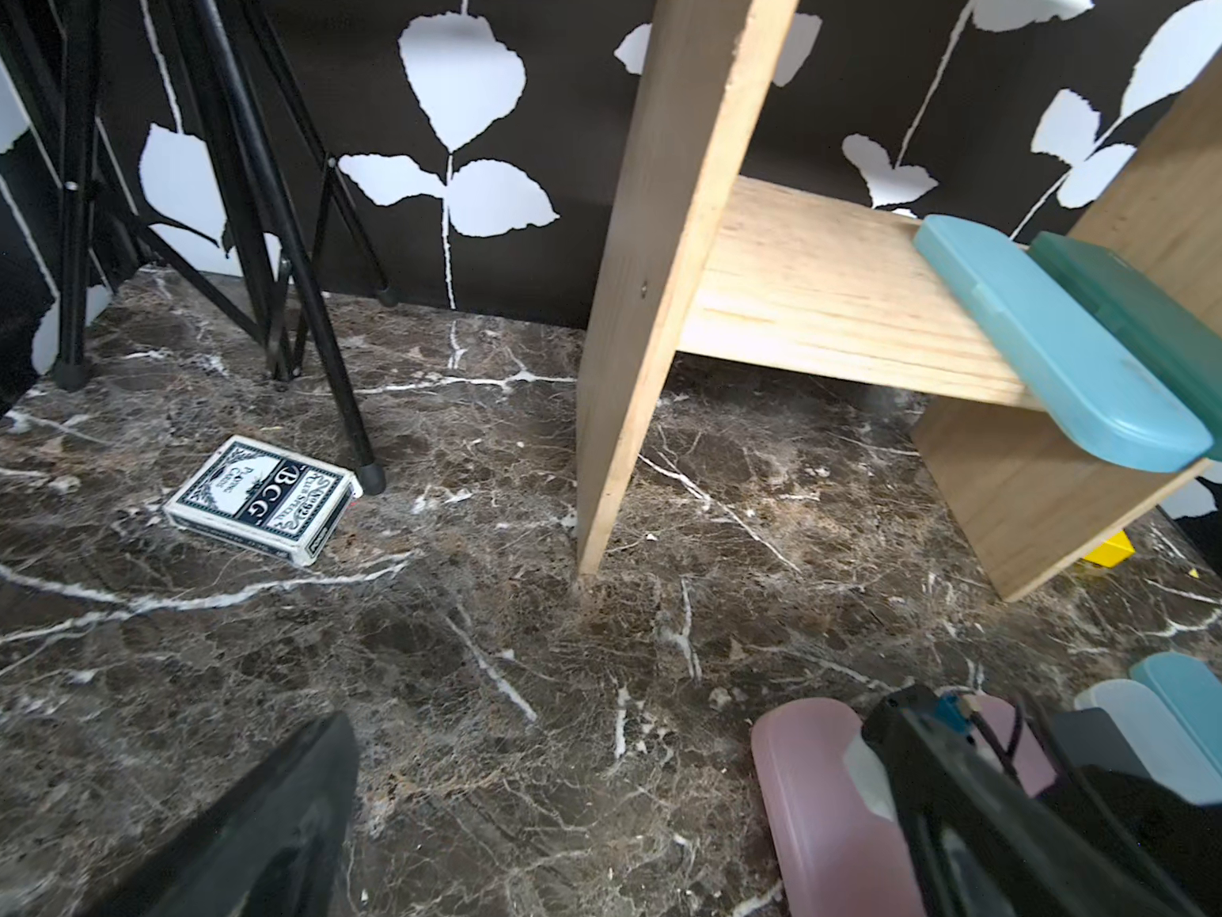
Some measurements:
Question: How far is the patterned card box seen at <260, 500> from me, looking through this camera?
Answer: 35.5cm.

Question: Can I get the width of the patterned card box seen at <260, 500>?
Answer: 6.8cm.

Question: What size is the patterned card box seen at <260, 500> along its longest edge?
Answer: 9.6cm.

